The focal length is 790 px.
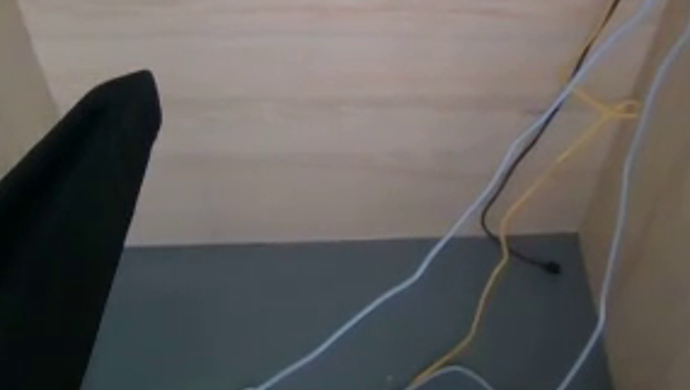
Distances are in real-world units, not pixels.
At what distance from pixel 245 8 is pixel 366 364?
523 mm

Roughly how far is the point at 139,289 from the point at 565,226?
25.29 inches

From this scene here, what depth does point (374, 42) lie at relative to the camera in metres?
0.94

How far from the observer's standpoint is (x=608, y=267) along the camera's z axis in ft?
3.67

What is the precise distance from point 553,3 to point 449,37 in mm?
127

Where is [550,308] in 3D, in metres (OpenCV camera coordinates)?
(0.305, 0.167, 1.177)

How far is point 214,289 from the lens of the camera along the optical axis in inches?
47.62

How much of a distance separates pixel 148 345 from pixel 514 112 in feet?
1.96

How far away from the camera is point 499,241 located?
1237 millimetres

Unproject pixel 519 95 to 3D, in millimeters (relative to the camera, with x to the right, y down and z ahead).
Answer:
(226, -126, 1011)

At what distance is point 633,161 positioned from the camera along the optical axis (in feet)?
3.32

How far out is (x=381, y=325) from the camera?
3.844 feet

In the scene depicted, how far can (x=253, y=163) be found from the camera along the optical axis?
43.45 inches

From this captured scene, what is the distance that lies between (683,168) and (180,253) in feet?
2.40

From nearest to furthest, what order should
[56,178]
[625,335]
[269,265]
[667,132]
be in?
[56,178] < [667,132] < [625,335] < [269,265]

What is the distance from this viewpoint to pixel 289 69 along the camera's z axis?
0.97 meters

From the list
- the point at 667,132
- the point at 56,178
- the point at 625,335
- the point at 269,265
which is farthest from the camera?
the point at 269,265

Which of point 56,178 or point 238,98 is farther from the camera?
point 238,98

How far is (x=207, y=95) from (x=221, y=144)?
89 millimetres

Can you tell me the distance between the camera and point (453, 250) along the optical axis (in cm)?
123.0

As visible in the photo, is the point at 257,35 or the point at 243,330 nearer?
the point at 257,35

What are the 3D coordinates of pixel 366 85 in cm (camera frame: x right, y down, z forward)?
(3.0, -13.5, 99.5)

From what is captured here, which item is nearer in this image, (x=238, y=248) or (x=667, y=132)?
(x=667, y=132)
